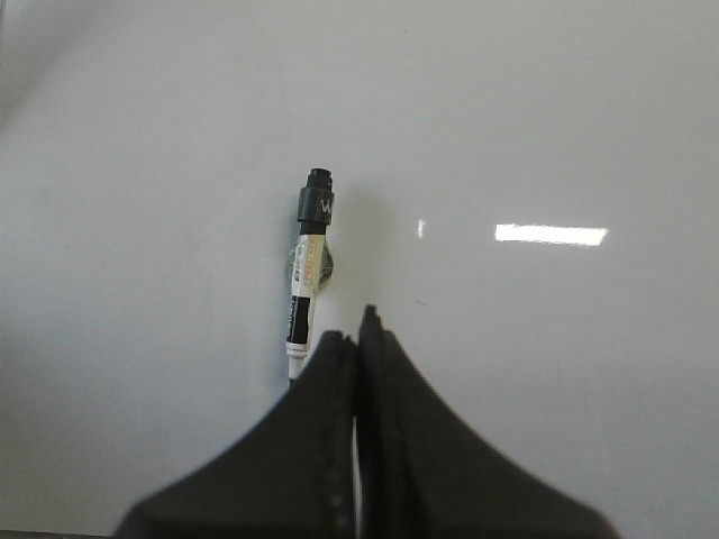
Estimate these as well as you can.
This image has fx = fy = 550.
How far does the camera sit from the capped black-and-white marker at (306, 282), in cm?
The capped black-and-white marker at (306, 282) appears at a camera distance of 33.2 cm.
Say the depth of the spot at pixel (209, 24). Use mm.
The spot at pixel (209, 24) sits 375 mm from the camera.
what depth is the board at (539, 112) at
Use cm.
From the viewpoint of this photo, the board at (539, 112) is 36.4 cm away.
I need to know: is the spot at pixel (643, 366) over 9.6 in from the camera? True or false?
True
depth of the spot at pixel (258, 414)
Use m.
The spot at pixel (258, 414) appears at a camera distance of 0.357 m.
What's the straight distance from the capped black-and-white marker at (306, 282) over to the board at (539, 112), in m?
Going straight from the capped black-and-white marker at (306, 282) to the board at (539, 112) covers 0.189 m.
